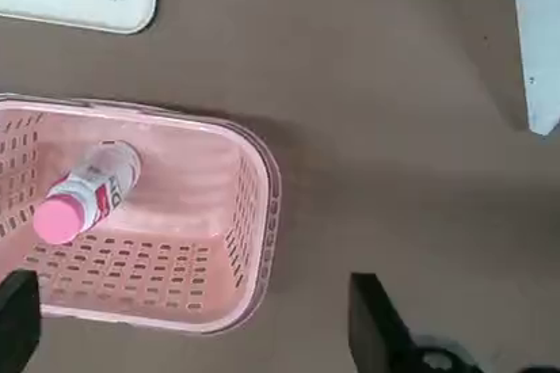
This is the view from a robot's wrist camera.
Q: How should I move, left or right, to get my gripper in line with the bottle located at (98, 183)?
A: left
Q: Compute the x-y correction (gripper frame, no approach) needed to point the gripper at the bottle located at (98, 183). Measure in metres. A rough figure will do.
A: left by 0.11 m, then down by 0.06 m
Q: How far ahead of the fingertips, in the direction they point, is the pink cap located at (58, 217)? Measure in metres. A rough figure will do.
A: 0.26 m
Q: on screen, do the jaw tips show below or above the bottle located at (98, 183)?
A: below
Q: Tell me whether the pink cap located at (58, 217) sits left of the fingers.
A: yes
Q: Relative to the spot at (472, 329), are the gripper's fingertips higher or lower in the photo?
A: higher
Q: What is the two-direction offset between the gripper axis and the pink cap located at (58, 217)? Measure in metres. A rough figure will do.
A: left by 0.13 m, then down by 0.07 m
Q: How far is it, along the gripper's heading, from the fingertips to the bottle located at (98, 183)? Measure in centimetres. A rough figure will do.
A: 32 cm
